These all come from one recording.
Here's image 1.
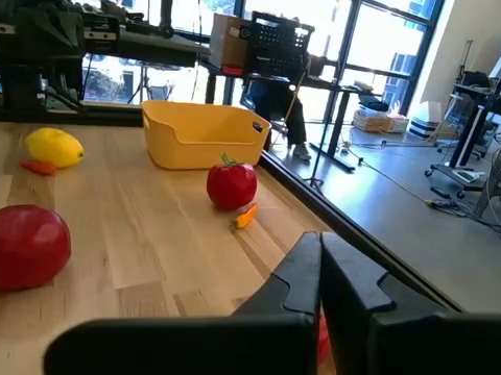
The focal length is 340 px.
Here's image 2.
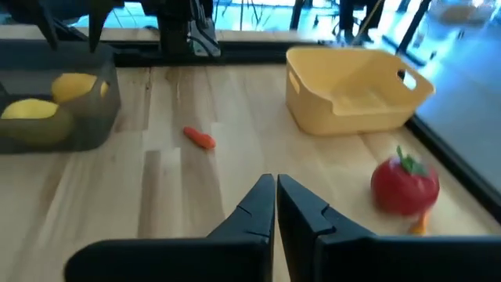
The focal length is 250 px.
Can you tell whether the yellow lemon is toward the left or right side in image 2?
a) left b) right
a
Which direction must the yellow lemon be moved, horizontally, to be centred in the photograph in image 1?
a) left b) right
b
